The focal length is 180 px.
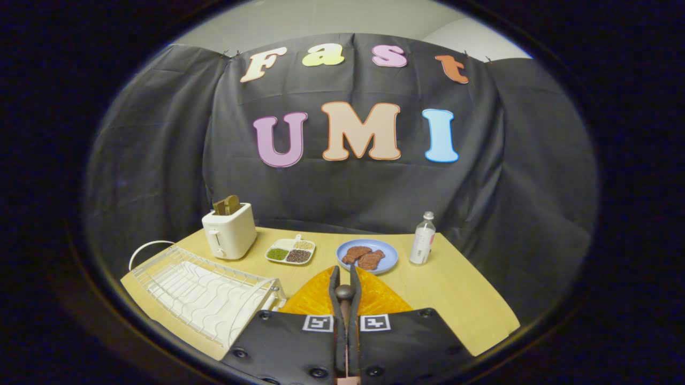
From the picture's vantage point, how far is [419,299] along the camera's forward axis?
1.133 feet

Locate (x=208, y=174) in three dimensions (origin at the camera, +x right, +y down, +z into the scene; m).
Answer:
(-0.875, -0.183, 0.861)

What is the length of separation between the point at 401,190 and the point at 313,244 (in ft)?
1.56

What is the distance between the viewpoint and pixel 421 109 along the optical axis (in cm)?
69.3

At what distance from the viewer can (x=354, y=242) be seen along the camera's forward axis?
2.026 feet

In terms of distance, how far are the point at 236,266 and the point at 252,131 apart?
0.76m

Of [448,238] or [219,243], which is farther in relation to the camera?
[448,238]

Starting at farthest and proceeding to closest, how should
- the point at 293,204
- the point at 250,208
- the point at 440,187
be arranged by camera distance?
1. the point at 293,204
2. the point at 440,187
3. the point at 250,208

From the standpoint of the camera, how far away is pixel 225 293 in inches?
11.89

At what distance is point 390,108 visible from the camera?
70.8 centimetres

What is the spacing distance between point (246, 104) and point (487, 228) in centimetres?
159.1

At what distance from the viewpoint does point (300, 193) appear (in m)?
0.85

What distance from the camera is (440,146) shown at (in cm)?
72.3

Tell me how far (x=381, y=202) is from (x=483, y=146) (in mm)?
666

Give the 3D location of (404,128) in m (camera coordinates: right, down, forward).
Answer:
(0.275, -0.381, 0.727)

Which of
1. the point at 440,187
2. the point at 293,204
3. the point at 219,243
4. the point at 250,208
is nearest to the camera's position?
the point at 219,243

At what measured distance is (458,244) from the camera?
803 millimetres

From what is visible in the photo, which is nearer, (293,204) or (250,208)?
(250,208)

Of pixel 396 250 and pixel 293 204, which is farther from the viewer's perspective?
pixel 293 204

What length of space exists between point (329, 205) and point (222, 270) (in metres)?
0.59

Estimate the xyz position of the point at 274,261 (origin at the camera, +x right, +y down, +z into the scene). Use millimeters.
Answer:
(-237, 239, 520)

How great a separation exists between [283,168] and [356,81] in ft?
2.10

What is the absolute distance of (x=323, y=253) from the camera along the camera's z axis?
0.59 meters
